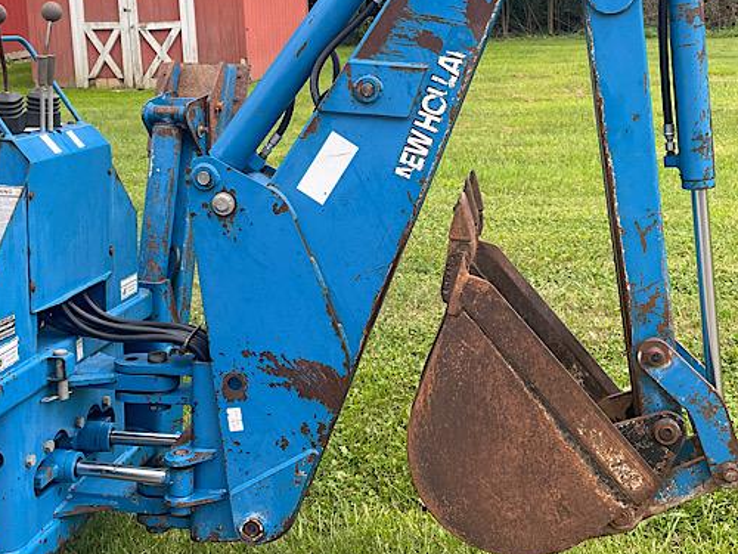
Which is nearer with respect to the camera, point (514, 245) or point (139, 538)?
point (139, 538)

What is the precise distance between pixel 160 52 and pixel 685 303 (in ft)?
35.3

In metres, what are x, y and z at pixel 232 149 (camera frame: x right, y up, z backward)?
(-0.31, 0.29, -2.51)

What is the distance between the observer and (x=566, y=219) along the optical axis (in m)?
6.75

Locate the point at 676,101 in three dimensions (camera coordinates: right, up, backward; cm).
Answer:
(68, 39, -244)

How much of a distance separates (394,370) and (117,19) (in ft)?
38.1

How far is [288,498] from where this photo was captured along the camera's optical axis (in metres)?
2.60

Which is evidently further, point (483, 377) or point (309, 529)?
point (309, 529)

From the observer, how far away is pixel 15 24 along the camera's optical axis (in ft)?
57.5

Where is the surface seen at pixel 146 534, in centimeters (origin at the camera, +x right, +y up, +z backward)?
(-64, -74, -333)

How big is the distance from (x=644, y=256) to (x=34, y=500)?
4.89 ft

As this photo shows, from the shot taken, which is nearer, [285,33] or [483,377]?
[483,377]

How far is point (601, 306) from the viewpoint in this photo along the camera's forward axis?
5.19m

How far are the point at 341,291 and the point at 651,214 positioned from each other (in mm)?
690

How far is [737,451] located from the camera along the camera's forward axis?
2.47 meters

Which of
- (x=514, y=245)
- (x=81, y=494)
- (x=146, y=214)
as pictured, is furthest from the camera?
(x=514, y=245)

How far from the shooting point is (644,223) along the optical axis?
2.39 metres

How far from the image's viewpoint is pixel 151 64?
1489cm

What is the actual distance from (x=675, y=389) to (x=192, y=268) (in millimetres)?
1767

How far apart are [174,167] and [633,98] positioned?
4.60ft

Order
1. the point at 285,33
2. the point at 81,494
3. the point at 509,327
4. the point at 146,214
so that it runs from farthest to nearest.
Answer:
the point at 285,33 → the point at 146,214 → the point at 81,494 → the point at 509,327

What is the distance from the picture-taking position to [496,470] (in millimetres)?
2378

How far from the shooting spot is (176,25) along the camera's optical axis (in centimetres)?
1474
